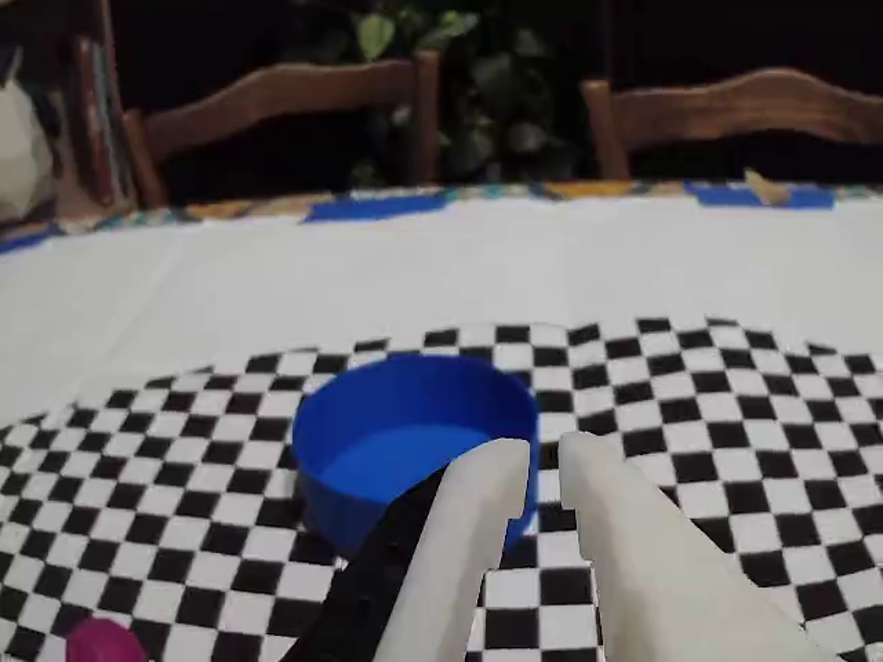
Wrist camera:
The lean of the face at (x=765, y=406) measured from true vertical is 90°.
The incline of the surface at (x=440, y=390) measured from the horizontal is 90°.
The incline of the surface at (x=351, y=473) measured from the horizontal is 4°.
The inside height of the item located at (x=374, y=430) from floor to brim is 4 centimetres.
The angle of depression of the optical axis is 31°.
